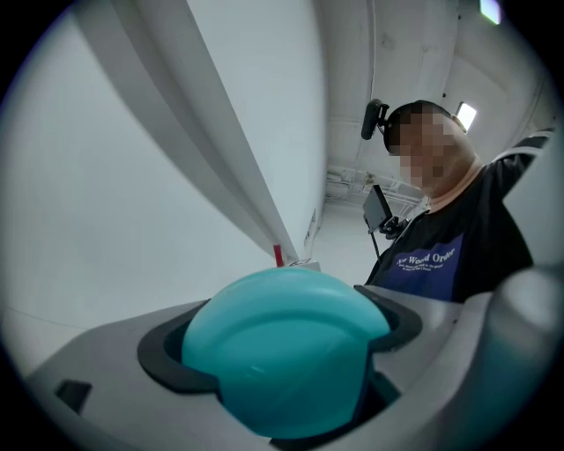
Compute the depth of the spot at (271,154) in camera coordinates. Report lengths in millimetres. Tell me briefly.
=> It's roughly 485 millimetres from the lens.
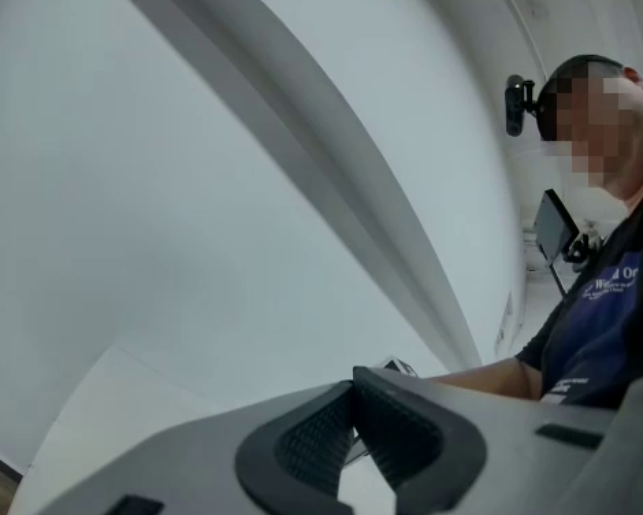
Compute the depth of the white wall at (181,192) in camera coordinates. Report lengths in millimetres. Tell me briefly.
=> It's roughly 397 millimetres from the lens.
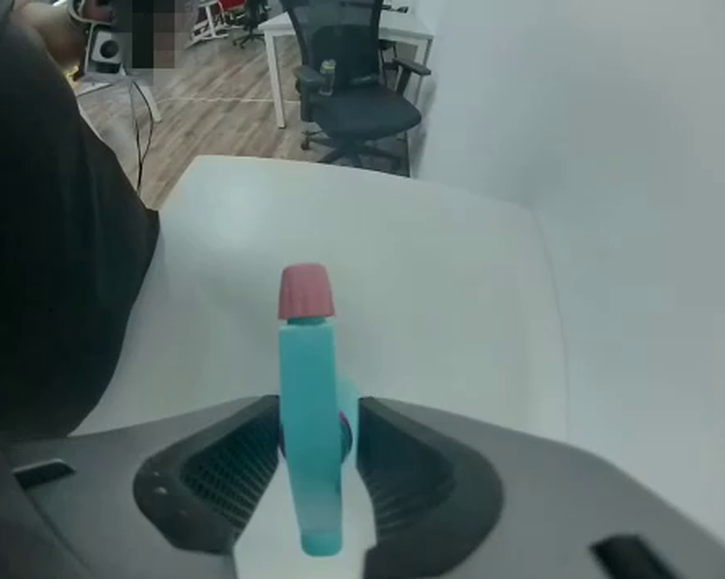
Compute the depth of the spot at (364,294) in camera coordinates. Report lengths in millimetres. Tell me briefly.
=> It's roughly 283 millimetres from the lens.
